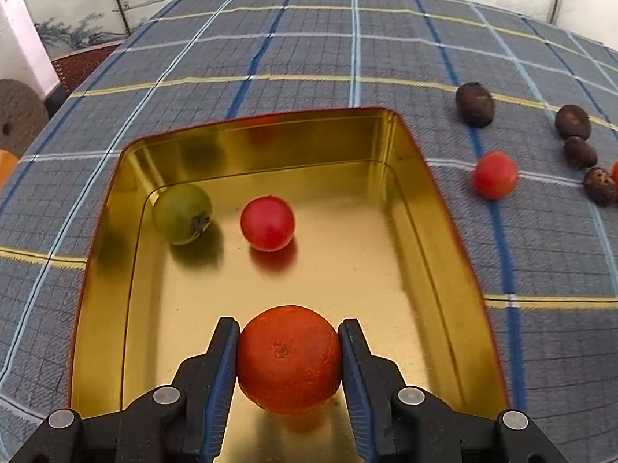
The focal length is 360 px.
**Would a robot that picked up the dark fruit at (476, 106) and carried it to the small orange at (289, 364) need to move it farther from the camera or closer to the camera? Return JSON.**
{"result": "closer"}

**The dark fruit at (476, 106) is the destination. Which way should the small orange at (289, 364) be pushed: left or right? Return JSON.**
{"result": "right"}

**To reach the small orange at (289, 364), which vertical direction in the picture must the red tomato at (267, 221) travel? Return JSON.**
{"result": "down"}

**I need to know whether the red tomato at (267, 221) is too wide for fingers that open to 1 centimeter. Is it? Return JSON.**
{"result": true}

**Which direction, right or left, gets the dark fruit at (476, 106) over to the red tomato at (267, 221)? Return JSON.**
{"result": "left"}

**Would getting the small orange at (289, 364) to the red tomato at (267, 221) involve moving it closer to the camera or farther from the camera? Return JSON.**
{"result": "farther"}

**Compared to the dark fruit at (476, 106), which way vertically is the red tomato at (267, 221) in the image, down or up? Return JSON.**
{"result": "down"}

